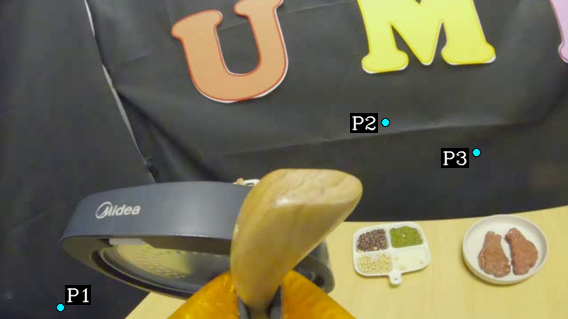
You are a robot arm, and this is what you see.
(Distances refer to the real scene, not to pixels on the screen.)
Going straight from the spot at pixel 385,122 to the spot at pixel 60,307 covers 1423 mm.
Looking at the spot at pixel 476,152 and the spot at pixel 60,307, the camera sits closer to the spot at pixel 476,152.
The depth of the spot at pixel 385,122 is 668 mm.
